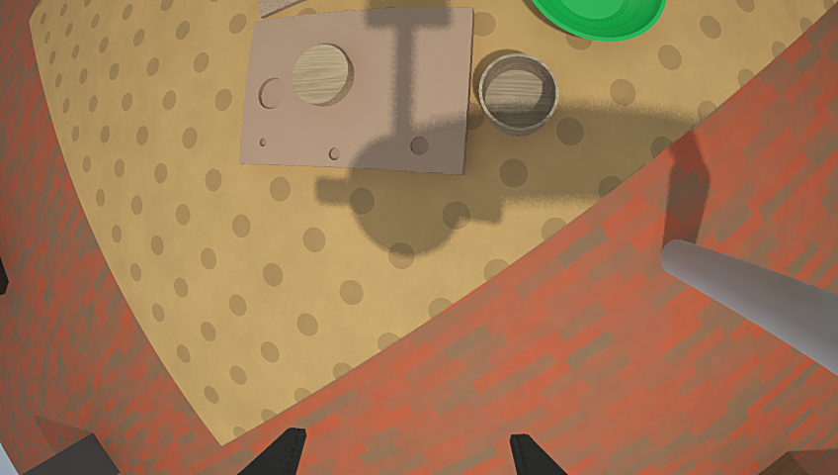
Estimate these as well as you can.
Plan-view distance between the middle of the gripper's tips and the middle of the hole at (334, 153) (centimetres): 16.6
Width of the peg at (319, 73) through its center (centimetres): 5.3
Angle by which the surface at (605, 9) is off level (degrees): 0
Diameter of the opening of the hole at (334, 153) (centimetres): 1.1
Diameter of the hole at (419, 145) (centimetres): 1.5
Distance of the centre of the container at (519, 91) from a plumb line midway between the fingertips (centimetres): 17.2
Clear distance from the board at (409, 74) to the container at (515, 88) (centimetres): 1.0
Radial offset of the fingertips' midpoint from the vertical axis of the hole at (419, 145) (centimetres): 13.3
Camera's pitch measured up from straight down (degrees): 14
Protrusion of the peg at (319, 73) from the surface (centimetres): 1.5
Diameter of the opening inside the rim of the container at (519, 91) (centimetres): 5.6
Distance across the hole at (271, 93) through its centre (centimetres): 3.0
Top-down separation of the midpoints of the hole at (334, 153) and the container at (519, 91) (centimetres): 16.0
